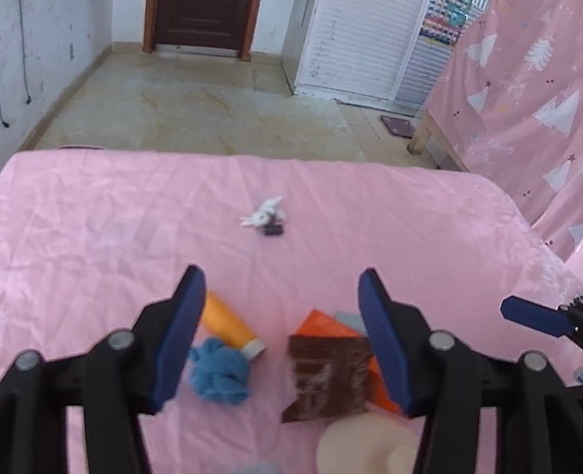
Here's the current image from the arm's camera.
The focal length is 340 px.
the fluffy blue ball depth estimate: 14.9 cm.
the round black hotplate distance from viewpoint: Not in the image.
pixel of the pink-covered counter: <113, 234>
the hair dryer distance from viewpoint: Not found.
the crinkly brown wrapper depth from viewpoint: 14.8 cm.
